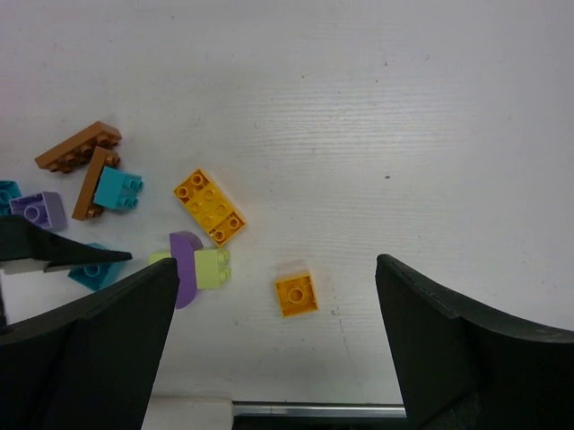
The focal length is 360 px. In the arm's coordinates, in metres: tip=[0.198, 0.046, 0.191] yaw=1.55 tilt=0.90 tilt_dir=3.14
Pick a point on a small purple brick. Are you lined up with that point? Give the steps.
Small purple brick: at (184, 242)
Going straight down, the gripper lands at: (288, 243)
Offset right in the image ≈ -0.084 m
Offset up in the image ≈ 0.003 m
Image right, in the arm's axes = (cos(yaw), sin(yaw)) = (cos(1.55), sin(1.55)) = (0.021, 1.000)
Image up, in the arm's axes = (-sin(yaw), cos(yaw)) = (-1.000, 0.021)
Move = offset right × image right + offset up × image up = -0.084 × (0.021, 1.000) + 0.003 × (-1.000, 0.021) = (-0.005, -0.084) m
Goal = tip + move = (0.198, 0.046) + (-0.005, -0.084) = (0.193, -0.038) m
Distance to move = √((-0.005)² + (-0.084)²) = 0.084 m
Lined up (within 0.02 m)? 0.084 ≥ 0.02, so no
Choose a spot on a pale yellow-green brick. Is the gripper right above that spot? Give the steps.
Pale yellow-green brick: at (212, 262)
Going straight down, the gripper lands at: (288, 243)
Offset right in the image ≈ -0.062 m
Offset up in the image ≈ -0.013 m
Image right, in the arm's axes = (cos(yaw), sin(yaw)) = (cos(1.55), sin(1.55)) = (0.021, 1.000)
Image up, in the arm's axes = (-sin(yaw), cos(yaw)) = (-1.000, 0.021)
Move = offset right × image right + offset up × image up = -0.062 × (0.021, 1.000) + (-0.013) × (-1.000, 0.021) = (0.012, -0.062) m
Goal = tip + move = (0.198, 0.046) + (0.012, -0.062) = (0.210, -0.016) m
Distance to move = √(0.012² + (-0.062)²) = 0.063 m
Lined up (within 0.02 m)? 0.063 ≥ 0.02, so no
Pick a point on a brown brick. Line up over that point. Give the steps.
Brown brick: at (74, 151)
Going straight down, the gripper lands at: (288, 243)
Offset right in the image ≈ -0.177 m
Offset up in the image ≈ 0.080 m
Image right, in the arm's axes = (cos(yaw), sin(yaw)) = (cos(1.55), sin(1.55)) = (0.021, 1.000)
Image up, in the arm's axes = (-sin(yaw), cos(yaw)) = (-1.000, 0.021)
Move = offset right × image right + offset up × image up = -0.177 × (0.021, 1.000) + 0.080 × (-1.000, 0.021) = (-0.084, -0.175) m
Goal = tip + move = (0.198, 0.046) + (-0.084, -0.175) = (0.114, -0.129) m
Distance to move = √((-0.084)² + (-0.175)²) = 0.194 m
Already lined up (within 0.02 m)? 0.194 ≥ 0.02, so no
